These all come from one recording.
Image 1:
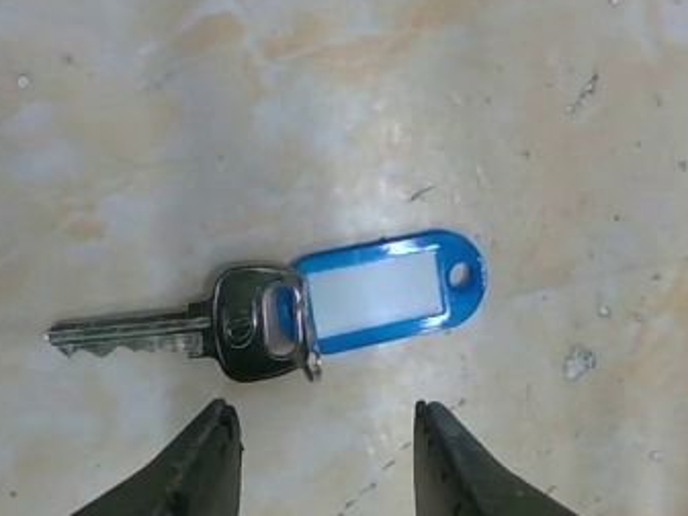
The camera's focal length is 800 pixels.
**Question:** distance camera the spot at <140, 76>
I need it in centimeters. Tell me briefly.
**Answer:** I'd estimate 15.5 centimetres.

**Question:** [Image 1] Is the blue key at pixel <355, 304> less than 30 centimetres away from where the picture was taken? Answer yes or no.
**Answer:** Yes

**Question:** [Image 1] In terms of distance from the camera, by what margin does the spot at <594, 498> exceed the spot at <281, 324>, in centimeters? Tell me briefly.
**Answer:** Something like 3.8 centimetres.

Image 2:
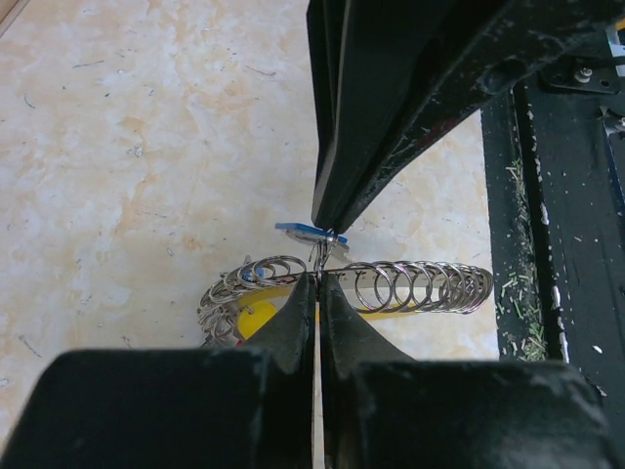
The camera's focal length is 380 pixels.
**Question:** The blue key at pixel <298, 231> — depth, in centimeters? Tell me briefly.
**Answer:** I'd estimate 15.7 centimetres.

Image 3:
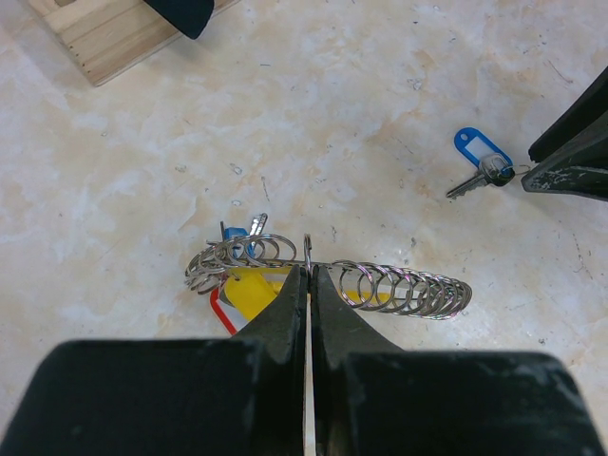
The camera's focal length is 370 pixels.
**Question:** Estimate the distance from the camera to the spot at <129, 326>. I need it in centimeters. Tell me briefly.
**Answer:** 22.3 centimetres or so.

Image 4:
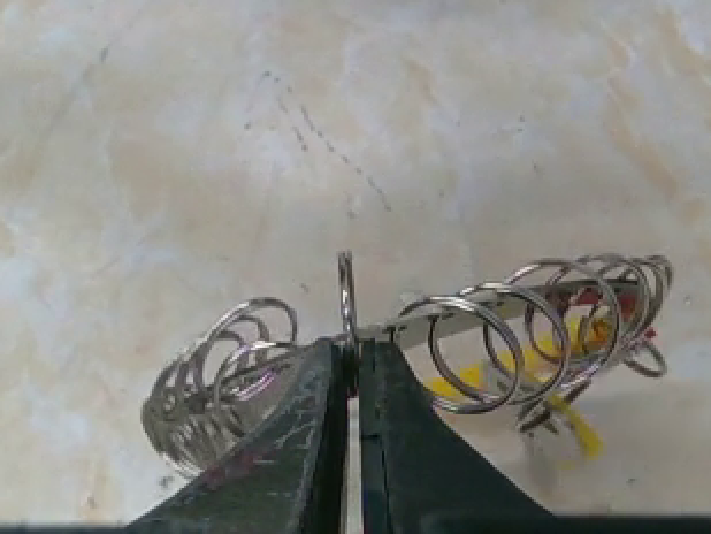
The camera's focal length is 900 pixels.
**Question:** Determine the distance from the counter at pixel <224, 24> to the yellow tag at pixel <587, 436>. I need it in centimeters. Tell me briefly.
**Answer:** roughly 18.7 centimetres

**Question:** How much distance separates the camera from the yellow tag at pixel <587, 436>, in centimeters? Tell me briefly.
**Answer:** That's 26.2 centimetres.

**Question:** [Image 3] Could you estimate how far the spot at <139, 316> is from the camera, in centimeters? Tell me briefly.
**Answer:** The spot at <139, 316> sits about 22.5 centimetres away.

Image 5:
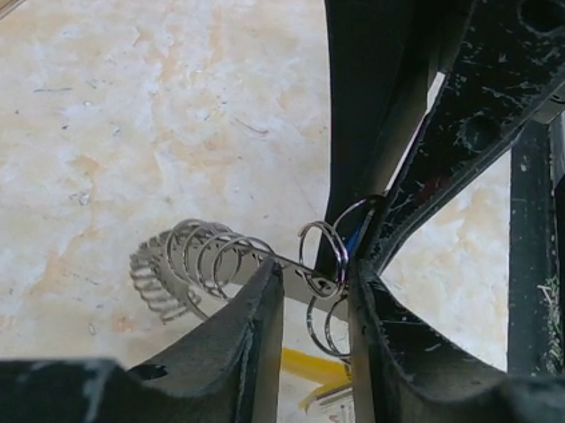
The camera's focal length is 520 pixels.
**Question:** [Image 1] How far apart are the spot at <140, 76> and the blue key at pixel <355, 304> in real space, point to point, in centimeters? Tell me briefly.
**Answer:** It comes to 6.4 centimetres.

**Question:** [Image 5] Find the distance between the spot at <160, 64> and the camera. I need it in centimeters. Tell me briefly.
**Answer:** The camera is 40.2 centimetres from the spot at <160, 64>.

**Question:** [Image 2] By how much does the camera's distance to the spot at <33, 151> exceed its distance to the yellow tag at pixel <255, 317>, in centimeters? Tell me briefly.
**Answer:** That's about 9.2 centimetres.

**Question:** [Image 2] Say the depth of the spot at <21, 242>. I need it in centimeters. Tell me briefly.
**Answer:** Depth: 24.8 centimetres.

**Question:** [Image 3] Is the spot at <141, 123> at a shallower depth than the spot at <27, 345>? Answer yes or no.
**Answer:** No

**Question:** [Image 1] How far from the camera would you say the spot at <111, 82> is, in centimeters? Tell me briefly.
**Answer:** The depth is 15.3 centimetres.

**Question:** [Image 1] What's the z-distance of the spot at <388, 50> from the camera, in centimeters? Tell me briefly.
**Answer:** About 17.0 centimetres from the camera.

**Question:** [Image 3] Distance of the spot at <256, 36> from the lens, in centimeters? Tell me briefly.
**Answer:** It's 29.3 centimetres away.

